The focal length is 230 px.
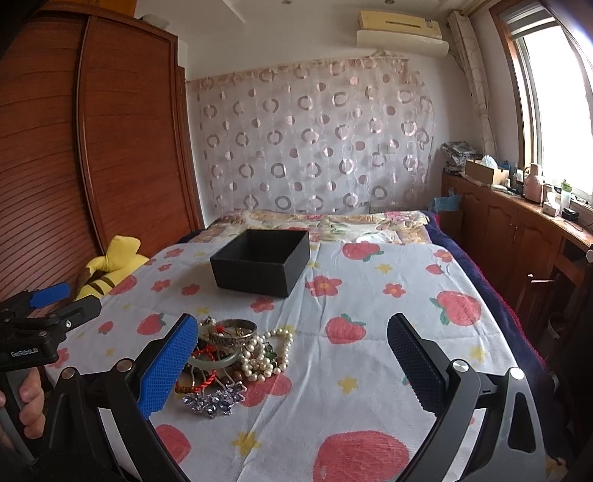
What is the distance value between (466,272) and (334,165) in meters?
1.58

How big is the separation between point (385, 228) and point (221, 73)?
83.96 inches

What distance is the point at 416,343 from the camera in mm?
76

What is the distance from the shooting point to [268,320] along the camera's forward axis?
0.29 m

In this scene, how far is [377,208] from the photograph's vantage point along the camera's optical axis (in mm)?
2150

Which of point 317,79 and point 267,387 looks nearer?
point 267,387

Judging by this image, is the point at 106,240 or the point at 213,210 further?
the point at 213,210

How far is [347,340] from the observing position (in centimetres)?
24.7

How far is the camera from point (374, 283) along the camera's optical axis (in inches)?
13.53

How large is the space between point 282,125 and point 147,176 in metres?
1.38

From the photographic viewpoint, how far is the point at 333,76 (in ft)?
5.65

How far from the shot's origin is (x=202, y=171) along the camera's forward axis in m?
2.26

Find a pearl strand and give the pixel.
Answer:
(269,354)

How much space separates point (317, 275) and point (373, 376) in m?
0.21

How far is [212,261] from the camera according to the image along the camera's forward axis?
345 mm

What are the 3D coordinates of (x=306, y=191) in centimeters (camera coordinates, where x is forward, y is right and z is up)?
(220.5, 9.8, 47.5)

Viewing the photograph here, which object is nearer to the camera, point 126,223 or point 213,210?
point 126,223

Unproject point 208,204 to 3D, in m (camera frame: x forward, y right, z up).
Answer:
(2.392, -0.955, 0.405)
